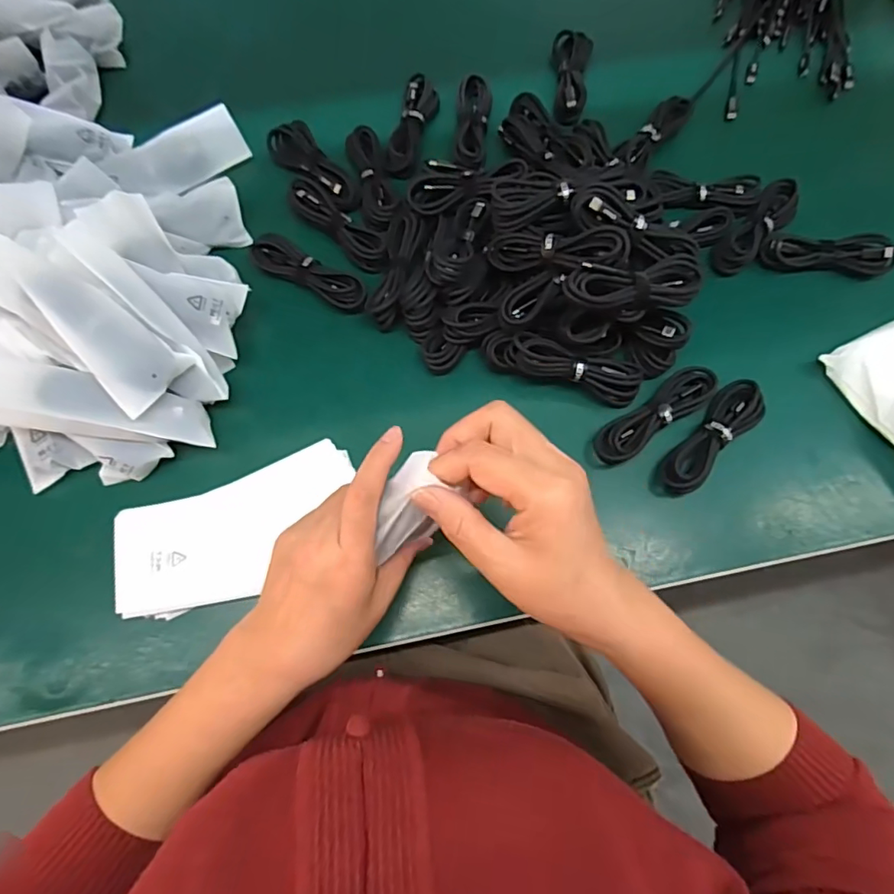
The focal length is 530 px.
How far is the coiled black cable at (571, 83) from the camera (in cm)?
53.5
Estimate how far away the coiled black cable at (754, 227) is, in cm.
48.2
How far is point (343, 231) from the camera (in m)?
0.47
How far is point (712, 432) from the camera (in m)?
0.41
